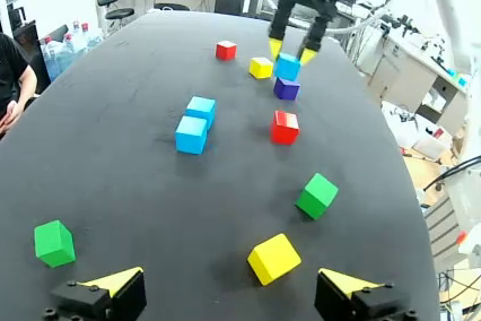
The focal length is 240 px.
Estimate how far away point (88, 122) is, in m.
0.29
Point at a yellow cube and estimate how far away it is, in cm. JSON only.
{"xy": [272, 259], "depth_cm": 18.2}
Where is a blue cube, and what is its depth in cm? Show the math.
Pixel: (190, 135)
Edges: (187, 153), (193, 118)
Size in pixels = sqrt((193 - 187)**2 + (153 - 118)**2) = 36 px
Real size ~ 4.1 cm
Distance = focal length * real size / size in pixels = 240 * 4.1 / 36 = 27.3 cm
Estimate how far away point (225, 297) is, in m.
0.19
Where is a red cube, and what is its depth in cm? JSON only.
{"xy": [285, 127], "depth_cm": 28.3}
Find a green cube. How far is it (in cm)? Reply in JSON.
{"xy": [52, 236], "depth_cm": 16.3}
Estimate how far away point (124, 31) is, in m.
0.52
